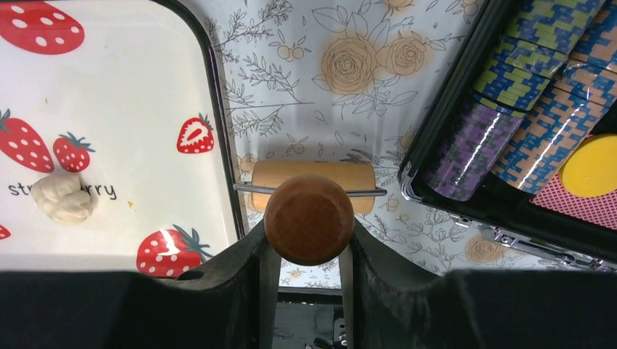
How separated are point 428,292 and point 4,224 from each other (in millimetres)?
440

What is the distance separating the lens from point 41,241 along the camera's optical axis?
335mm

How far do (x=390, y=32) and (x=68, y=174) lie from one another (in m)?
0.300

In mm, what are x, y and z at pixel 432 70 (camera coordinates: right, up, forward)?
(88, 78, 227)

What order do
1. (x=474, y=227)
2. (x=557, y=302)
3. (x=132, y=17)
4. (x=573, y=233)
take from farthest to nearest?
(x=474, y=227), (x=573, y=233), (x=132, y=17), (x=557, y=302)

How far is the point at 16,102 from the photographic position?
25.9 centimetres

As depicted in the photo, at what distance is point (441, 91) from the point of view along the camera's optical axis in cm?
22.3

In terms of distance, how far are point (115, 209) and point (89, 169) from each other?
0.044 meters

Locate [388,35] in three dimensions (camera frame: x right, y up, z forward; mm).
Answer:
(53, 100, 218)

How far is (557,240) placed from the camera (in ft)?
0.806

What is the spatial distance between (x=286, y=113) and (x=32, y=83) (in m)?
0.205

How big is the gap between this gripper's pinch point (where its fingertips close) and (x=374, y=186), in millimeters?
107

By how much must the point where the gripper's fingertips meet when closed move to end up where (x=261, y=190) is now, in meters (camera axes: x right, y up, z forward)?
(-0.035, 0.010, 0.080)

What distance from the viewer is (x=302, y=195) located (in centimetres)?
9.7

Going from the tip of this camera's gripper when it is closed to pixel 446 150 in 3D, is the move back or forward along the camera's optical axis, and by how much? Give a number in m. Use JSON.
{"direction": "forward", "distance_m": 0.070}

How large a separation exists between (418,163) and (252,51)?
14.5 centimetres

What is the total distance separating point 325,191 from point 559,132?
0.186 m

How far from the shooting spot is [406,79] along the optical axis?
9.12 inches

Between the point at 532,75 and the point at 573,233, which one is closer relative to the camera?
the point at 532,75

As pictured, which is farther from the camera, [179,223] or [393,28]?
[179,223]

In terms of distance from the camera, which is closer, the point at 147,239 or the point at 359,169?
the point at 359,169

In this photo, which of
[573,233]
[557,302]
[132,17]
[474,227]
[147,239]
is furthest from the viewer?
[147,239]

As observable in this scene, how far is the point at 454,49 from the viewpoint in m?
0.219

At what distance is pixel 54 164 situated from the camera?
0.938 ft

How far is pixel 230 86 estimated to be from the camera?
0.243 meters

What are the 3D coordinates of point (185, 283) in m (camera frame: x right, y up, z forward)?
(-0.027, -0.023, 0.067)

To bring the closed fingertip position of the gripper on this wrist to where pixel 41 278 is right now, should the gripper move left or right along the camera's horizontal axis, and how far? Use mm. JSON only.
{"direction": "left", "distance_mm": 29}
